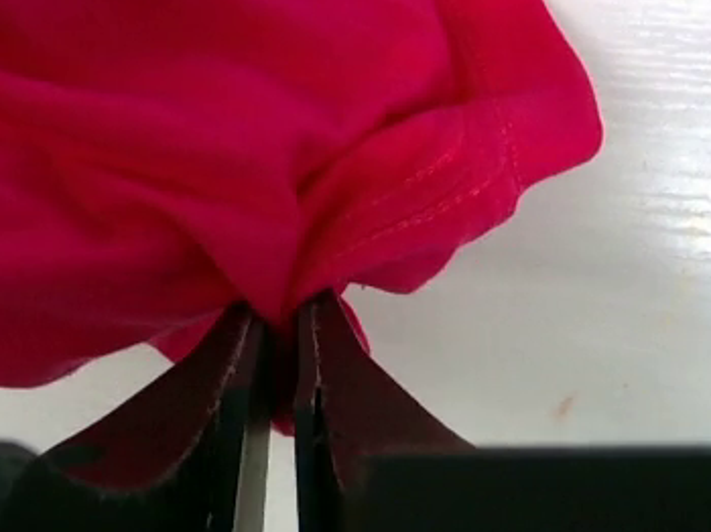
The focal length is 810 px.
> does the surface at x=163, y=429 sit closer to the lens than the surface at x=181, y=279 does
yes
> distance from the surface at x=181, y=279 to the magenta-red t-shirt at x=70, y=74 (centimeters)? Number only.
4.2
> Measure the surface at x=653, y=346 to the surface at x=549, y=43, straight line. Give it in centimeters. Number only.
8.0
> Next, the distance between the surface at x=151, y=133 and the surface at x=19, y=208. Give it in centimeters. Number only.
2.6
> How far does the camera sit from the magenta-red t-shirt at x=70, y=74 (centimeters)? Number only.
13.8
